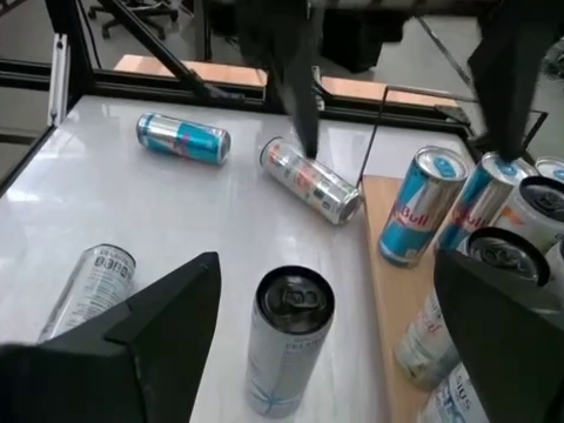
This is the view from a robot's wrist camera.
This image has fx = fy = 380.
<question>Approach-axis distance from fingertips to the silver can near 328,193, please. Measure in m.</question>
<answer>approx. 0.383 m</answer>
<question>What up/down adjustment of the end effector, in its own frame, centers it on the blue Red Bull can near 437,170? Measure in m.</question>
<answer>down by 0.033 m</answer>
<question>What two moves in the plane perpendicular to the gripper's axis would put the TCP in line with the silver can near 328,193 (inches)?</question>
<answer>right by 1.5 in, down by 3.9 in</answer>
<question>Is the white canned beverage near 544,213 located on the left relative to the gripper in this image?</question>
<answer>no</answer>
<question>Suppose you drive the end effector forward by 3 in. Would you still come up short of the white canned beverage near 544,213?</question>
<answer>yes</answer>
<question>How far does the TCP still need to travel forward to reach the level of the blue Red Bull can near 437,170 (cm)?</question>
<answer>approx. 24.3 cm</answer>
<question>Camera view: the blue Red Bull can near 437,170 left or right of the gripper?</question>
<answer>right</answer>
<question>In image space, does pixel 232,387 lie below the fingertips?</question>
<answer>yes</answer>
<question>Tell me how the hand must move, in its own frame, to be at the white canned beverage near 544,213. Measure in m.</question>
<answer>right by 0.184 m, down by 0.048 m, forward by 0.173 m</answer>
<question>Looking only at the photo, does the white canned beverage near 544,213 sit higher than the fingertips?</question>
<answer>yes</answer>
